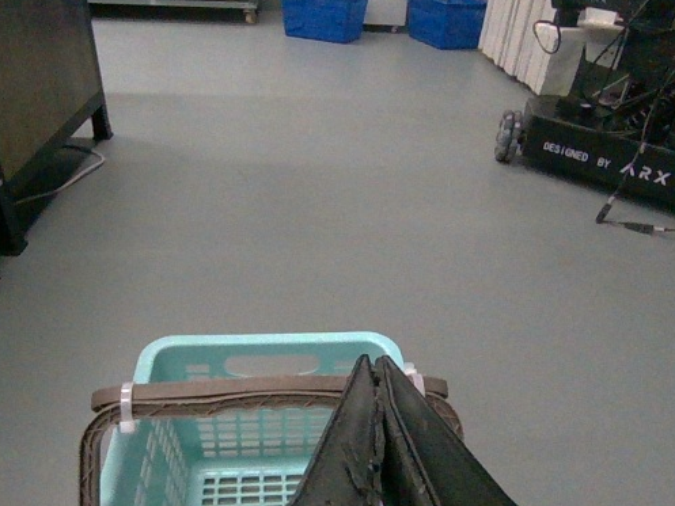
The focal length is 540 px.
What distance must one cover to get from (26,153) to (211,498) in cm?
90.6

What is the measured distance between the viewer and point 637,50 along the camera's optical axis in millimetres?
1450

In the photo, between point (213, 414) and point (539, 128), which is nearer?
point (213, 414)

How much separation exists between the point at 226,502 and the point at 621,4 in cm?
136.2

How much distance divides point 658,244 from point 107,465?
1.274m

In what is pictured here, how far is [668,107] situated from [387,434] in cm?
153.3

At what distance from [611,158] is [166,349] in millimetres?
1275

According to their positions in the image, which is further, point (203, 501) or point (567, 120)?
point (567, 120)

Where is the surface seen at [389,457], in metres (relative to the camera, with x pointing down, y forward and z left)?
(0.030, 0.080, -0.008)

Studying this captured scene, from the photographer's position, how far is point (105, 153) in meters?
1.546

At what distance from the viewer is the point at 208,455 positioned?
26.08 inches

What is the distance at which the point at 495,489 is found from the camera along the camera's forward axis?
69 millimetres

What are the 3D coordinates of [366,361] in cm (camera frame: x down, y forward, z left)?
(1.9, 9.6, -0.5)

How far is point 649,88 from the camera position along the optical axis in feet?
4.634

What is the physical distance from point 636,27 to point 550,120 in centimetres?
28.2

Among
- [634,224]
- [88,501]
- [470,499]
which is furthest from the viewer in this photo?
[634,224]

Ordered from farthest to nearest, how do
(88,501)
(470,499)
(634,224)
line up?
(634,224) → (88,501) → (470,499)

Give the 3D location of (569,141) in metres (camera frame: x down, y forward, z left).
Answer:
(-0.294, 1.469, -0.615)

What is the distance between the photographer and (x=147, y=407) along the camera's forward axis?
0.381m

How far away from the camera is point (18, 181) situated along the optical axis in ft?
3.673

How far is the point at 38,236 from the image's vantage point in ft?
3.727

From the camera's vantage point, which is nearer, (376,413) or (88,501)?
(376,413)

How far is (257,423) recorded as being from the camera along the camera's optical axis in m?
0.649
